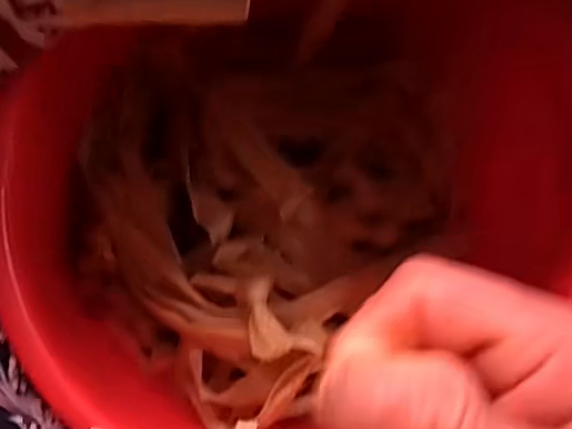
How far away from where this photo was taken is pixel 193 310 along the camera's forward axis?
362mm

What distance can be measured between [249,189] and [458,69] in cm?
14.5

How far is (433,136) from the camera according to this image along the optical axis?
17.08 inches

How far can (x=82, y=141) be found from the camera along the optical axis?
40.9 centimetres

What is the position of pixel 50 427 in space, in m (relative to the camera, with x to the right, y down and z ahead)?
(-0.123, 0.111, 0.305)

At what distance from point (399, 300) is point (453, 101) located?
291mm

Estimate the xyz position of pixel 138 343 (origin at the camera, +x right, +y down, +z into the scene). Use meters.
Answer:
(-0.096, 0.084, 0.391)

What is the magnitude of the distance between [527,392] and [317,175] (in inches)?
11.76

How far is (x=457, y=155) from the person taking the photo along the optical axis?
425 mm

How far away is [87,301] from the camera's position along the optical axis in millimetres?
401

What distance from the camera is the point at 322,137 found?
1.474 feet

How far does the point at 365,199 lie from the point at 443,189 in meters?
0.050

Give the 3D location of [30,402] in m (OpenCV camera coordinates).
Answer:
(-0.134, 0.099, 0.307)

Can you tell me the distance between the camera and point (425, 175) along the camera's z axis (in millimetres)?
442

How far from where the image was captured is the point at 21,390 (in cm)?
31.0

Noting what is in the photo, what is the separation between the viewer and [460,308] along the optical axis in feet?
0.490
